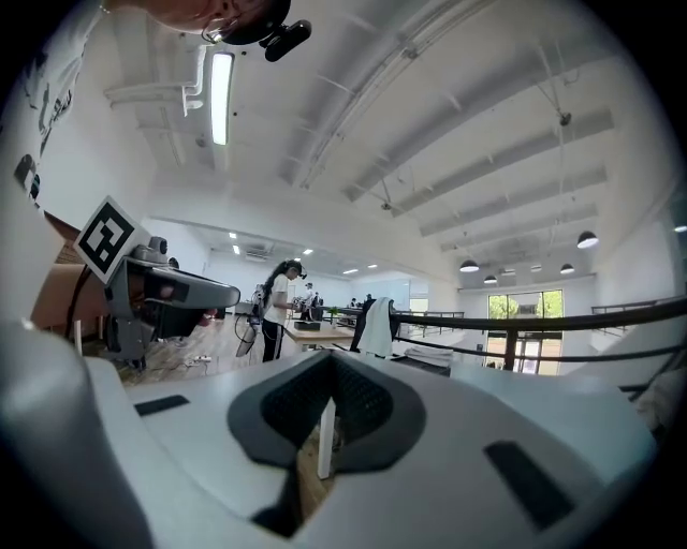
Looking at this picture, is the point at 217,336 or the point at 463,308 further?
the point at 463,308

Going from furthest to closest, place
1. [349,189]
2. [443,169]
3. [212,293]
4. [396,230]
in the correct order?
[396,230], [349,189], [443,169], [212,293]

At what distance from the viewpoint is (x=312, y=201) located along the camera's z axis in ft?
11.410

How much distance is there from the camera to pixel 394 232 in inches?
179.30

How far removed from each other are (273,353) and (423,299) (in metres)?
5.508

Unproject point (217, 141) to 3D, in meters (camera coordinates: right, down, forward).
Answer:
(-1.520, -1.681, 1.413)

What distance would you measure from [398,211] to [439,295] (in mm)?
3479

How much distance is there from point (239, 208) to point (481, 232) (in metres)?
6.708

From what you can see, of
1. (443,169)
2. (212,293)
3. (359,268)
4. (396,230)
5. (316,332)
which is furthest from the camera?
(359,268)

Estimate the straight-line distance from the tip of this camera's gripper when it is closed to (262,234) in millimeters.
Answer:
3248

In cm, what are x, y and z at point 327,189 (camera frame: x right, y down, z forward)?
(-22.9, -200.5, 358.7)

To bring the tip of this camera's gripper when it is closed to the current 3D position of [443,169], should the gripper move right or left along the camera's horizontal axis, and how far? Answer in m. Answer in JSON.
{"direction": "right", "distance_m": 2.224}

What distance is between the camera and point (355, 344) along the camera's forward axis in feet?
5.008

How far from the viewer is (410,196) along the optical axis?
3711 millimetres

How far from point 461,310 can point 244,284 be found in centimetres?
850.0

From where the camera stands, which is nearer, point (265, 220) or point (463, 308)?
point (265, 220)

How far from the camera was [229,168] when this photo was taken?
248.6 centimetres

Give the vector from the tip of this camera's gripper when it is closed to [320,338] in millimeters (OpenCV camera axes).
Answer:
(-162, 586, 1419)

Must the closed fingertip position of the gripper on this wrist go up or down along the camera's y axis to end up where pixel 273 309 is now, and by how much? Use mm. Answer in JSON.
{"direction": "down", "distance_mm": 346}

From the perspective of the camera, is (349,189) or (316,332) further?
(349,189)

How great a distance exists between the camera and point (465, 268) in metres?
3.634

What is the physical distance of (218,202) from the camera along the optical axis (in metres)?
2.543

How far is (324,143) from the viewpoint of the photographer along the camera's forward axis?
2.082 m

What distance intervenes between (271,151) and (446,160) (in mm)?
3304

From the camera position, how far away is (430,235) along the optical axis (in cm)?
482.6

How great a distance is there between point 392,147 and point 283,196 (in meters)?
2.336

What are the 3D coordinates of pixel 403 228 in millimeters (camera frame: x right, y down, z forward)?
(2009, -1371, 4673)
